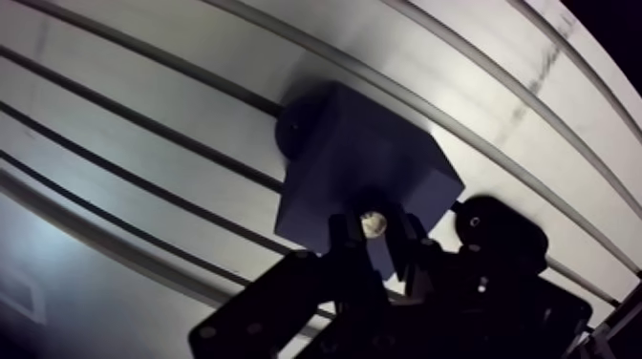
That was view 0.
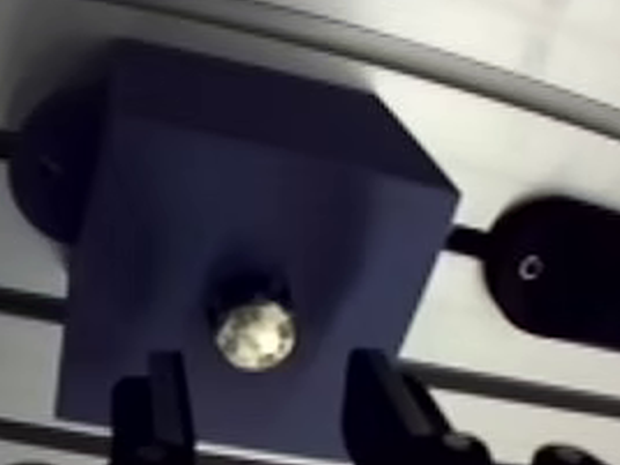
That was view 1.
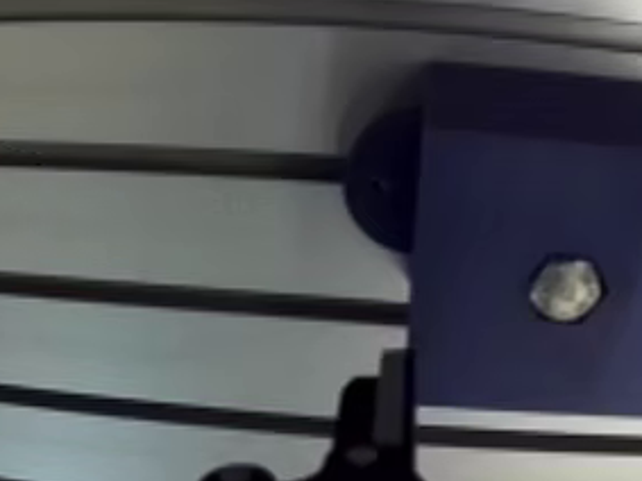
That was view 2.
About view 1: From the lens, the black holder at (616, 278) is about 27.7 cm away.
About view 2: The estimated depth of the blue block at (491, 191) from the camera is 19.6 cm.
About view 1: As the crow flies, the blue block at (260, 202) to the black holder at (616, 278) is 14.9 cm.
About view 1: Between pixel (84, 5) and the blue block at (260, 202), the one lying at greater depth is pixel (84, 5).
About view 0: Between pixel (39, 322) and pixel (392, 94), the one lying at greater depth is pixel (39, 322).
